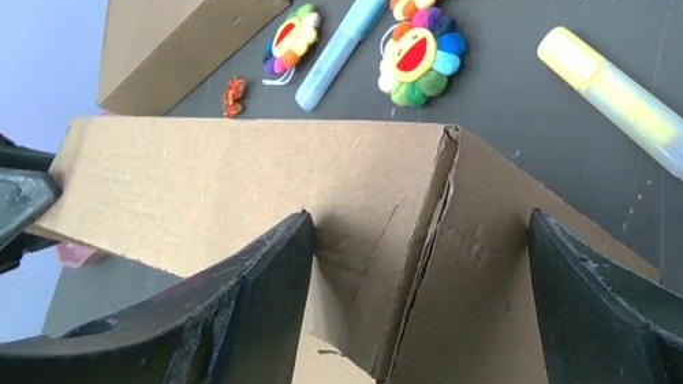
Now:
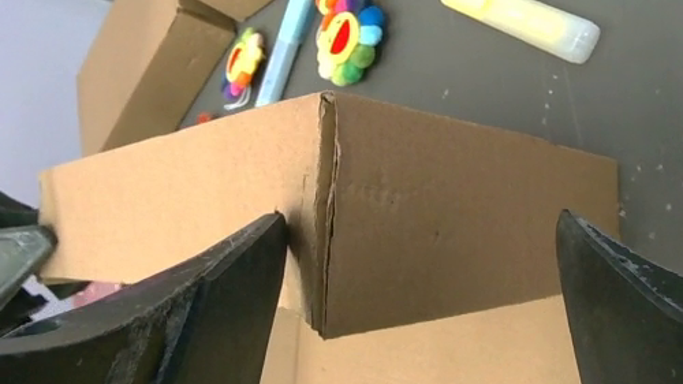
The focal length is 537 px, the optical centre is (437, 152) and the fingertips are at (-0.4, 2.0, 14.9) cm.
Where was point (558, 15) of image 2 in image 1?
[671, 119]
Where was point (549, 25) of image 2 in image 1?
[660, 127]
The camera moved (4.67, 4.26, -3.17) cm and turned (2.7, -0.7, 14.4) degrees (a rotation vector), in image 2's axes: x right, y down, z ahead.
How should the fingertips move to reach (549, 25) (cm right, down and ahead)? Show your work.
In image 1: (660, 127)
Lens distortion: small
With the camera's turn undone = (660, 127) rotated by (-2.7, 0.7, -14.4) degrees = (657, 96)
Parallax in x = 657 - 549 = 108 px
Pixels from centre = 657 - 437 = 220 px
Depth = (focal length * move right - pixels from centre * move ahead) / parallax = (537 * 4.67 - 220 * (-3.17)) / 108 = (2507.79 - (-697.4)) / 108 = 3205.19 / 108 = 29.7 cm
Right of the camera = (x - centre x) * depth / focal length = (549 - 437) * 29.7 / 537 = 6.2 cm
Down from the camera = (y - centre y) * depth / focal length = (25 - 152) * 29.7 / 537 = -7.0 cm
Offset = (right, down, depth) - fingertips = (6.2, -7.0, 29.7) - (-0.4, 2.0, 14.9) = (6.6, -9.0, 14.8) cm
Between the fingers? no
